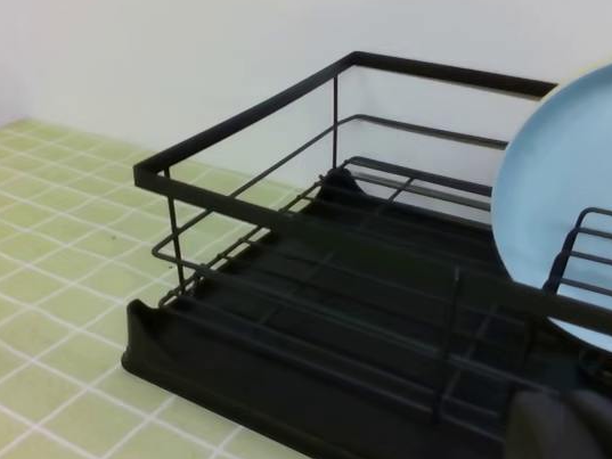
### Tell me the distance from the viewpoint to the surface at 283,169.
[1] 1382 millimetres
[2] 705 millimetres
2

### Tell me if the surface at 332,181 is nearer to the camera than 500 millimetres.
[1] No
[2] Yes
1

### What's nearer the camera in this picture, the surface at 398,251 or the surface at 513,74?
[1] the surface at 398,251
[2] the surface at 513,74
1

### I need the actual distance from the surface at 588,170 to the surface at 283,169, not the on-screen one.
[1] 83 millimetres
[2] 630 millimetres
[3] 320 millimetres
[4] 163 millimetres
3

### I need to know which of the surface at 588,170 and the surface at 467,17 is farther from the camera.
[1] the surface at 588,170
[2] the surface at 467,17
2

